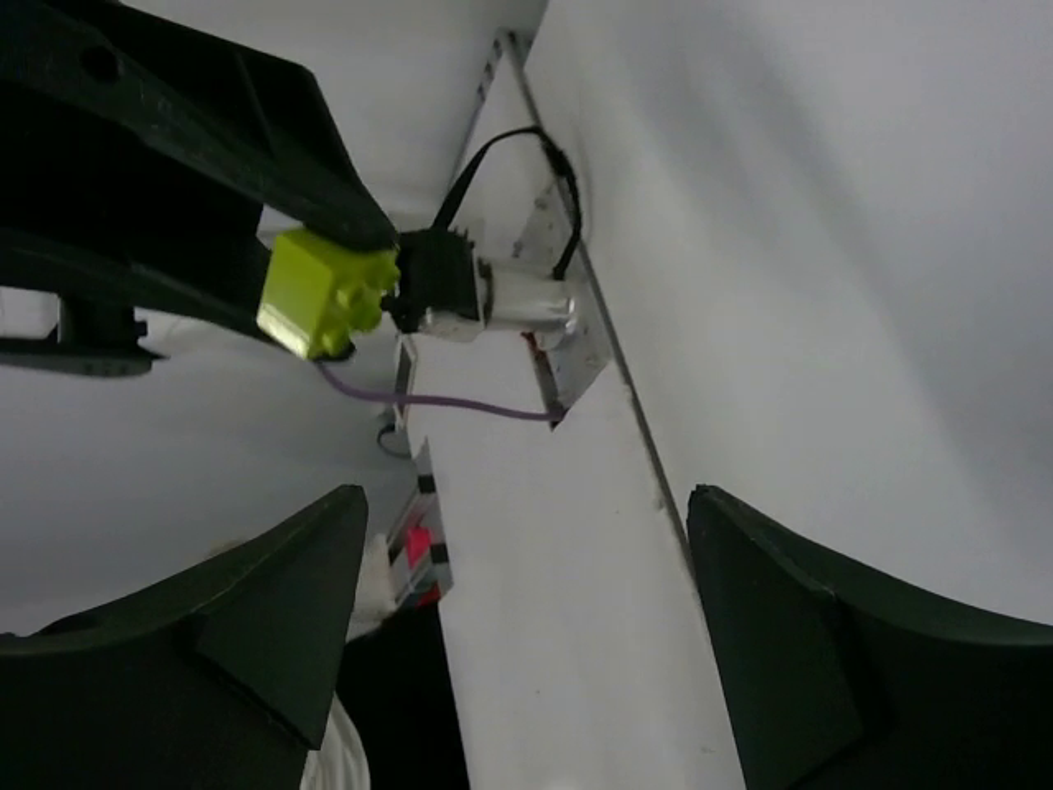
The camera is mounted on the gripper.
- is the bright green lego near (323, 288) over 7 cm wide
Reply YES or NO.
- NO.
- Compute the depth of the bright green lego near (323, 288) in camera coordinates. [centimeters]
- Roughly 17 cm.
